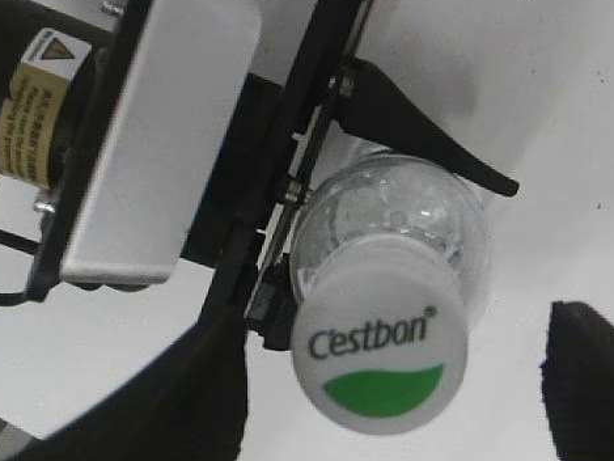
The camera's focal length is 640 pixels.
### Sideways adjustment for the white cap at column 381, row 324, in centimetres? Format: JSON Count right as positive.
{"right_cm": -0.3}

### Vertically, in the gripper's view, how far is the white cap at column 381, row 324 from the jaws' center line, in centimetres? Format: JSON Use signs: + is up.
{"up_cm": 1.2}

### Distance between end-effector fingertips and the bottle at column 390, row 239, in centimetres? Format: JSON
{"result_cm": 2.2}

